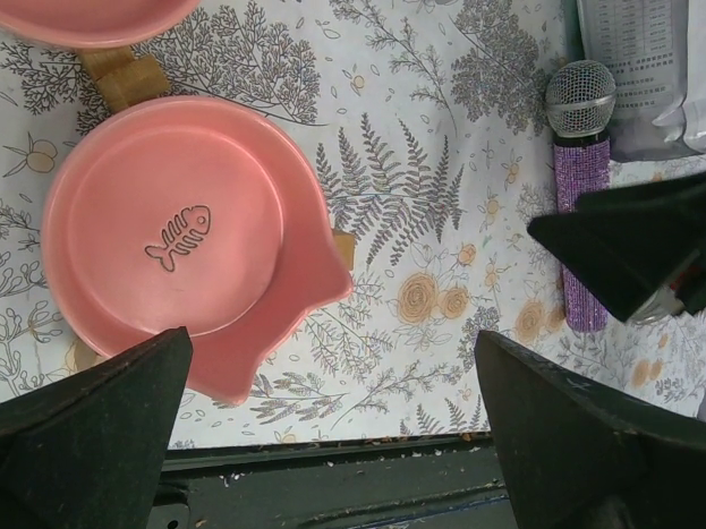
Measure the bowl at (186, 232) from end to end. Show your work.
Actual span: about 12.5 cm
Edge pixels: (89, 343), (291, 140)
Apparent span = sqrt((291 - 89)^2 + (343 - 140)^2) = 286 px
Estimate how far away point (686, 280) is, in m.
0.262
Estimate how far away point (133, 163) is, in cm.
21.8
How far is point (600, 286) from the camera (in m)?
0.272
